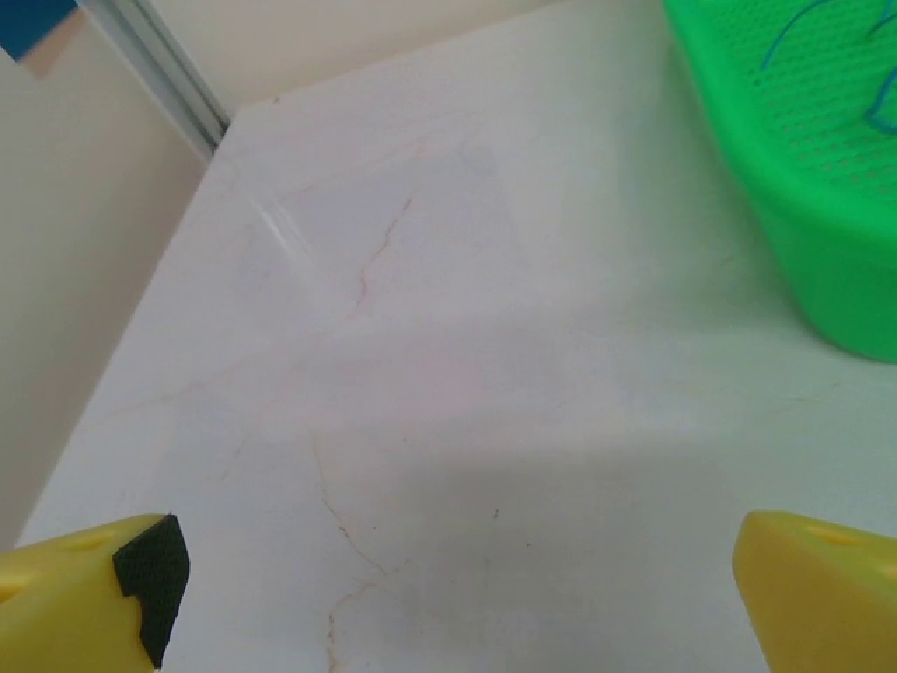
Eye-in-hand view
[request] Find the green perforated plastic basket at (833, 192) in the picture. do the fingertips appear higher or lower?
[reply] lower
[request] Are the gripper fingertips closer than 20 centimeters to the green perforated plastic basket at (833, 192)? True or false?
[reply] true
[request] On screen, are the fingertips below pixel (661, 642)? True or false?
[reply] false
